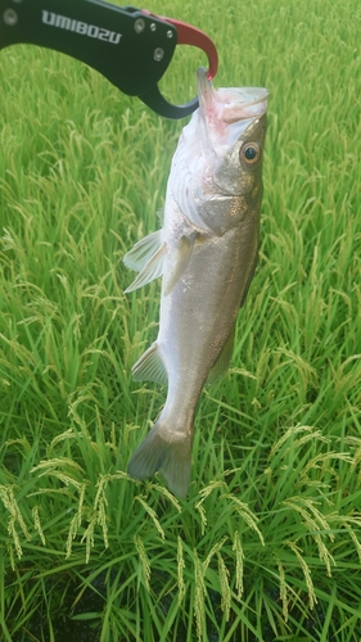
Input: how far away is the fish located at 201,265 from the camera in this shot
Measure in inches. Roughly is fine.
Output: Approx. 24 inches
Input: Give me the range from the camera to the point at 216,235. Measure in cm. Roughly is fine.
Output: Approx. 61 centimeters
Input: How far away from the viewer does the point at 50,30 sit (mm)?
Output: Approx. 529 millimeters
